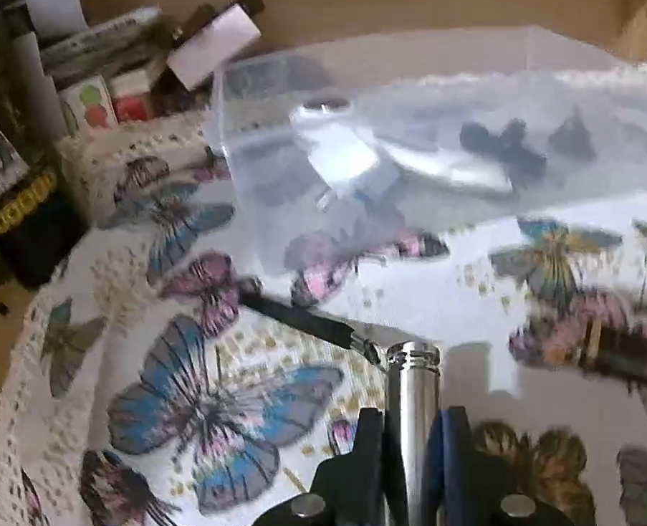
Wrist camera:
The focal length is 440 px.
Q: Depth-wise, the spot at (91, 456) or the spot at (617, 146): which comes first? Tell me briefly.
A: The spot at (91, 456), by the look of it.
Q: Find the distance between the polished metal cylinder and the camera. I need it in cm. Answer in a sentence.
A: That's 9.4 centimetres.
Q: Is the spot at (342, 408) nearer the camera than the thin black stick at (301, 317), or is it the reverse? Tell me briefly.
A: Closer: the spot at (342, 408)
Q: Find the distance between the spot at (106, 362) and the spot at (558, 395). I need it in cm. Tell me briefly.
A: roughly 19.3 centimetres
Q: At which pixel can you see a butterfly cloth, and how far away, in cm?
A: (215, 393), 16.5 centimetres
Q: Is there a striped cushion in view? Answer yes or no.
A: no
